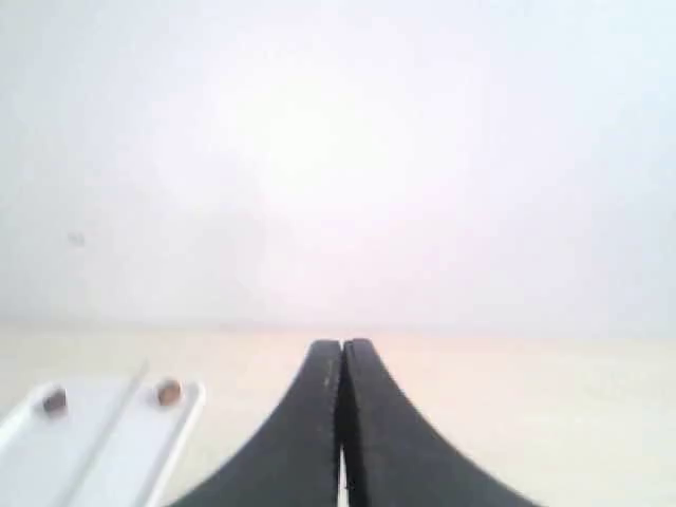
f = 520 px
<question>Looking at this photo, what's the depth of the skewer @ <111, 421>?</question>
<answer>51.0 cm</answer>
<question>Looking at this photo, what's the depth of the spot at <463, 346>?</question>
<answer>63.4 cm</answer>
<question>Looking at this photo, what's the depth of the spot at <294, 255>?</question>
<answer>65.8 cm</answer>
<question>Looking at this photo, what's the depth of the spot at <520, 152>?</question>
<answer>59.4 cm</answer>
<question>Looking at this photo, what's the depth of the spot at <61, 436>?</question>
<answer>49.1 cm</answer>
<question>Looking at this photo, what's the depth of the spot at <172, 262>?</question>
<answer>67.4 cm</answer>
